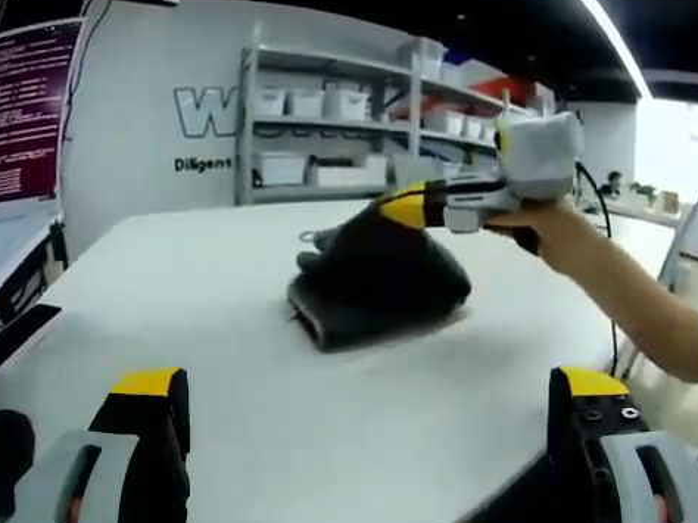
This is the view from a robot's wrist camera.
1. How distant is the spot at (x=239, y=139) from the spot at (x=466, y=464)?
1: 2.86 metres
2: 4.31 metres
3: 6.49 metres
1: 2.86 metres
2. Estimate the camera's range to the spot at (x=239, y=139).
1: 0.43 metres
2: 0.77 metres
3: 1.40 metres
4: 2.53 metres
4: 2.53 metres
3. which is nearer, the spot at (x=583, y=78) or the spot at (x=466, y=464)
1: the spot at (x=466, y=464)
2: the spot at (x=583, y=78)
1: the spot at (x=466, y=464)
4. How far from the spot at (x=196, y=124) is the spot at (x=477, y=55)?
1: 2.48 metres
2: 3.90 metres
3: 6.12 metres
2: 3.90 metres
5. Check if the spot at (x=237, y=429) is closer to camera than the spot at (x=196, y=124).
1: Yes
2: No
1: Yes
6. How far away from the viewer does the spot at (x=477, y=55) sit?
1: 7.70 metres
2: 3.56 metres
2: 3.56 metres
